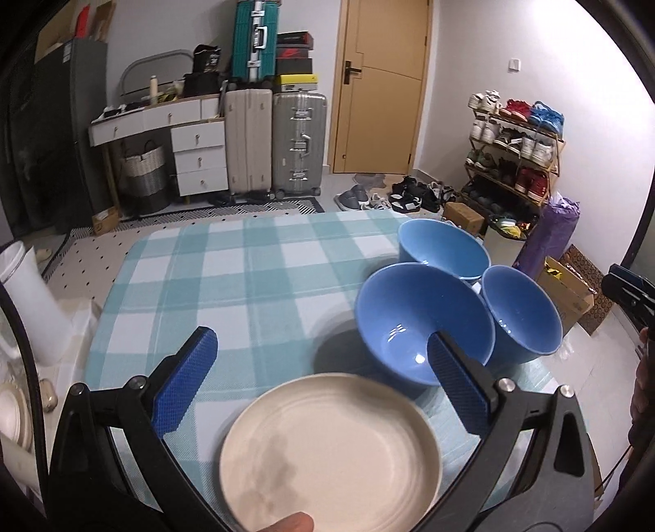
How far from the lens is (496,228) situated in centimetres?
131.6

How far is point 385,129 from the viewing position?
8.296 ft

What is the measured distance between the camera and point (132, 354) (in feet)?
0.994

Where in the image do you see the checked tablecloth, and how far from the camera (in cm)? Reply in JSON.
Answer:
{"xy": [229, 282], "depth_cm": 46.7}

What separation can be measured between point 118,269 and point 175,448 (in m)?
1.486

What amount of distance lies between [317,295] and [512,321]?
1.326 ft

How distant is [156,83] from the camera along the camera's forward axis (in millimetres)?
1264

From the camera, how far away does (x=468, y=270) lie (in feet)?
1.477

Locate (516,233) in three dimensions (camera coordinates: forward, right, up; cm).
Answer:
(124.3, 125.8, 14.8)

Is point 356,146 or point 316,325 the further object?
point 356,146

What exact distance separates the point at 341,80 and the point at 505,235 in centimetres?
208.1

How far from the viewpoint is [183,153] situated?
5.252 feet

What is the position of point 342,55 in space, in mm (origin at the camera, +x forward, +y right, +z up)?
(1915, 218, 2012)

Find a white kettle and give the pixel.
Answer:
(25, 303)

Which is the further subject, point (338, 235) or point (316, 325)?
point (338, 235)

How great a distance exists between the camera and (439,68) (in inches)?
82.47

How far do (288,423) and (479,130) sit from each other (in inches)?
89.46

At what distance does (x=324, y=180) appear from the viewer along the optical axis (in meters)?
2.492

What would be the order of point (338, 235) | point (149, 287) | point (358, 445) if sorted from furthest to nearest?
point (338, 235), point (149, 287), point (358, 445)
